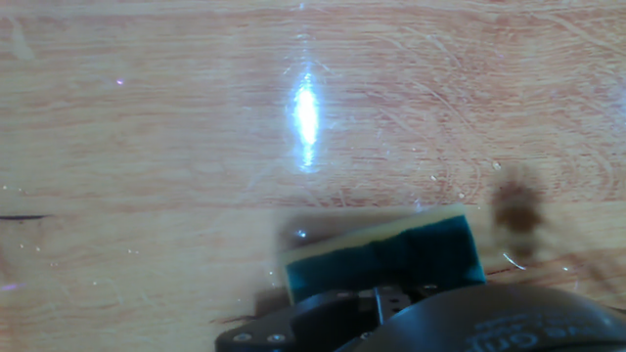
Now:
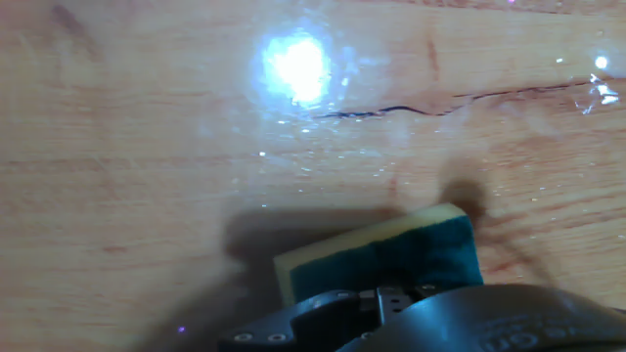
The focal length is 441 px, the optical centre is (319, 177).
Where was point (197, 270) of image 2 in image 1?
out of view
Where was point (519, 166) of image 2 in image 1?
out of view
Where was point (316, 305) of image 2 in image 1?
moved
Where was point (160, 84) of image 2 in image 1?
[72, 300]
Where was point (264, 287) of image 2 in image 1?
out of view
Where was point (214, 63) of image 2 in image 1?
[122, 276]
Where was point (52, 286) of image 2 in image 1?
out of view
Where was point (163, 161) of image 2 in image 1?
out of view
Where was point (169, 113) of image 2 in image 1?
[81, 327]
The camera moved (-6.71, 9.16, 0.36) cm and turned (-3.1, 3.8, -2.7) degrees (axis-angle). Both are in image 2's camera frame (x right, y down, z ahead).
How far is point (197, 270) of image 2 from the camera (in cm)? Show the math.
Match in image 1: out of view, so can't triangulate
Estimated depth ≈ 22.9 cm
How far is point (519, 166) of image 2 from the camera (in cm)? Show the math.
Match in image 1: out of view, so can't triangulate
Estimated depth ≈ 24.1 cm
